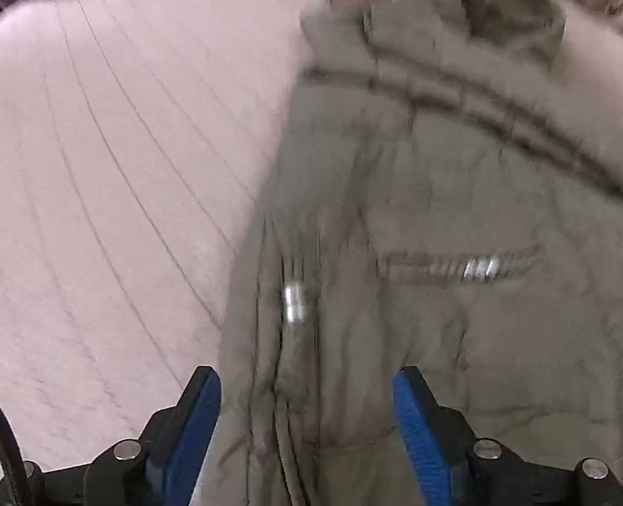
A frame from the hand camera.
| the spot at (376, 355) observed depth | 17 centimeters. |
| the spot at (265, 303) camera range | 17 centimeters. |
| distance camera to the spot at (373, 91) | 31 centimeters. |
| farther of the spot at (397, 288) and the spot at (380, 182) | The spot at (380, 182). |
